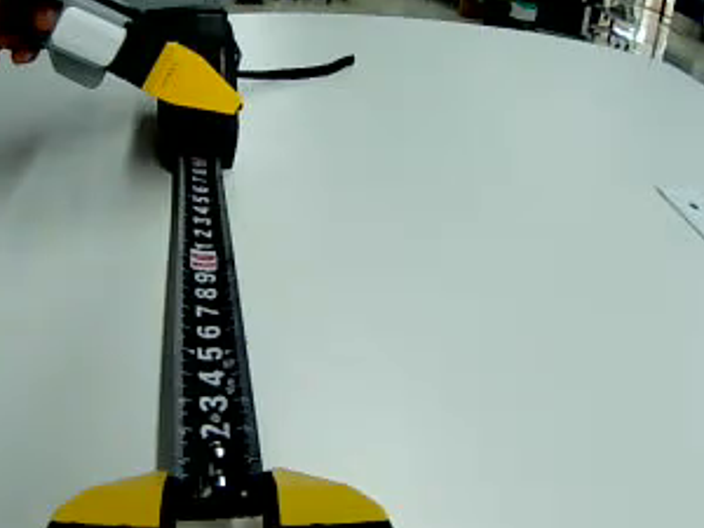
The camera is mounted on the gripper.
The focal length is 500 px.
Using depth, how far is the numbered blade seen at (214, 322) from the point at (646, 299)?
8.6 in
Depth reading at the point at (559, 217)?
11.0 in
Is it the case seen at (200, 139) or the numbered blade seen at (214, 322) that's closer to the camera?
the numbered blade
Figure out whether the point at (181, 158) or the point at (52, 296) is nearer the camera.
the point at (52, 296)
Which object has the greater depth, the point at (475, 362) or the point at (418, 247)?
the point at (418, 247)
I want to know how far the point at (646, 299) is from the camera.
9.2 in
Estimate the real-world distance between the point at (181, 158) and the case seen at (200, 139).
0.6 in
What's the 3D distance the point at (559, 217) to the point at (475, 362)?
5.3 in
